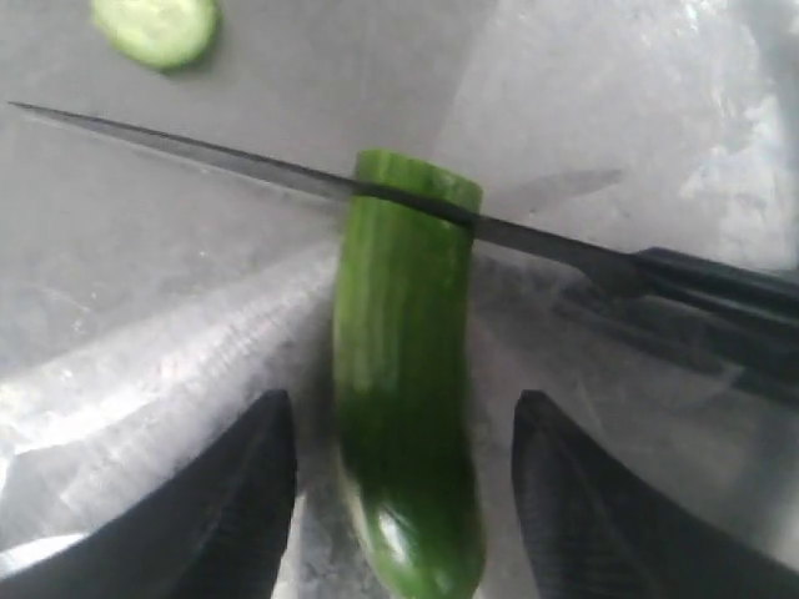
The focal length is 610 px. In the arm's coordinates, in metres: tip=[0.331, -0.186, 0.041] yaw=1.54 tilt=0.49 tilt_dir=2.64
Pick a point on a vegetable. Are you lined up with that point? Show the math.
Vegetable: pixel (406, 413)
Spot straight below the gripper: (406, 435)
Offset right in the image ≈ -0.003 m
Offset up in the image ≈ 0.006 m
Image right, in the arm's axes = (cos(yaw), sin(yaw)) = (cos(1.54), sin(1.54)) = (0.031, 1.000)
Image up, in the arm's axes = (-sin(yaw), cos(yaw)) = (-1.000, 0.031)
Move = offset right × image right + offset up × image up = -0.003 × (0.031, 1.000) + 0.006 × (-1.000, 0.031) = (-0.006, -0.003) m
Target = tip + move = (0.331, -0.186) + (-0.006, -0.003) = (0.325, -0.189) m
Distance to move = √((-0.006)² + (-0.003)²) = 0.007 m
Lined up (within 0.02 m)? 0.007 < 0.02, so yes
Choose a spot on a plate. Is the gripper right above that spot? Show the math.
Plate: pixel (150, 312)
Spot straight below the gripper: (406, 435)
Offset right in the image ≈ -0.049 m
Offset up in the image ≈ 0.024 m
Image right, in the arm's axes = (cos(yaw), sin(yaw)) = (cos(1.54), sin(1.54)) = (0.031, 1.000)
Image up, in the arm's axes = (-sin(yaw), cos(yaw)) = (-1.000, 0.031)
Move = offset right × image right + offset up × image up = -0.049 × (0.031, 1.000) + 0.024 × (-1.000, 0.031) = (-0.026, -0.048) m
Target = tip + move = (0.331, -0.186) + (-0.026, -0.048) = (0.305, -0.234) m
Distance to move = √((-0.026)² + (-0.048)²) = 0.055 m
Lined up (within 0.02 m)? 0.055 ≥ 0.02, so no
